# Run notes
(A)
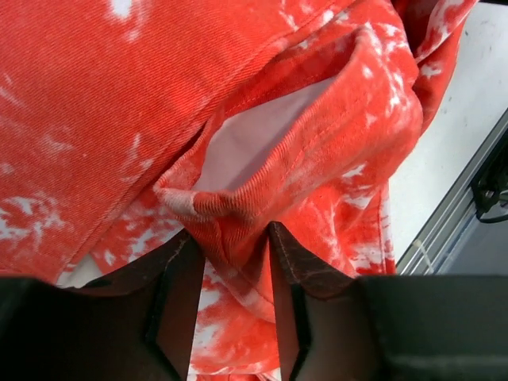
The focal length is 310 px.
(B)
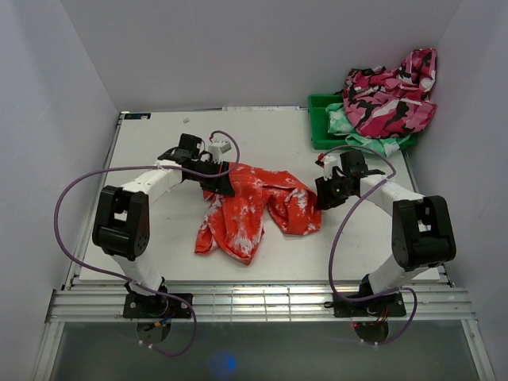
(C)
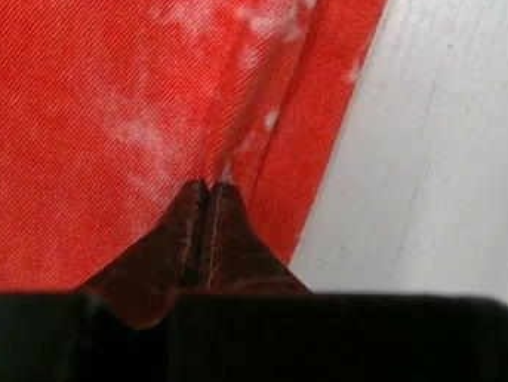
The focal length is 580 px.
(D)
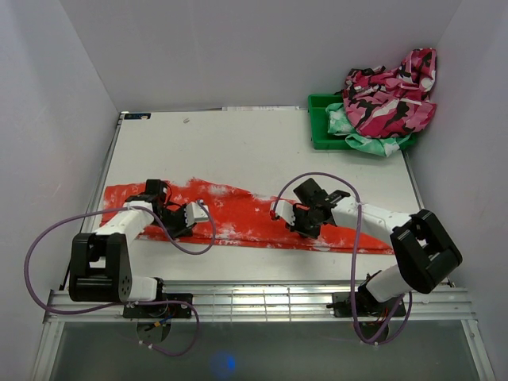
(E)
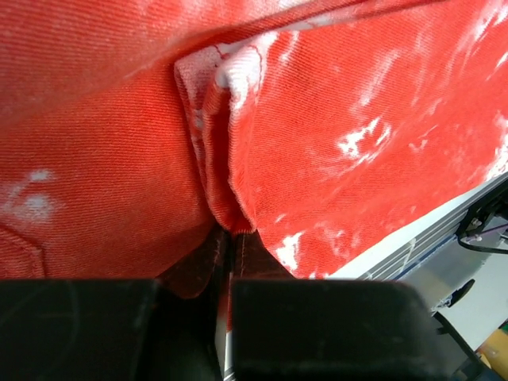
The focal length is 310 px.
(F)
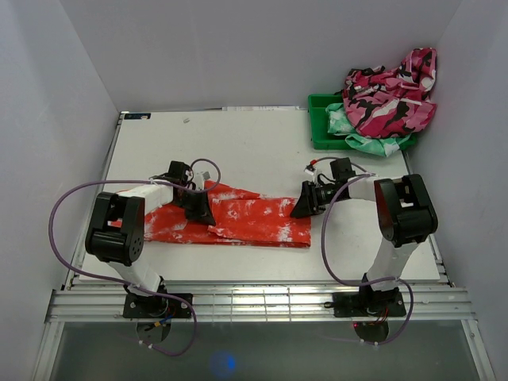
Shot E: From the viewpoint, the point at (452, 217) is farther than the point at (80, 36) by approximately 0.328 meters.
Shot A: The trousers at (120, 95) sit 0.116 meters from the camera.
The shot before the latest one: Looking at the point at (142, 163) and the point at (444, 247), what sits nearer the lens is the point at (142, 163).
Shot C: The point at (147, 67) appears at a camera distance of 0.140 meters.
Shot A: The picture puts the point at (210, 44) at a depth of 0.112 meters.
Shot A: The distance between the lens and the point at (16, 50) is 0.112 meters.
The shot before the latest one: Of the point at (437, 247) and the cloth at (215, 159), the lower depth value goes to the cloth at (215, 159).
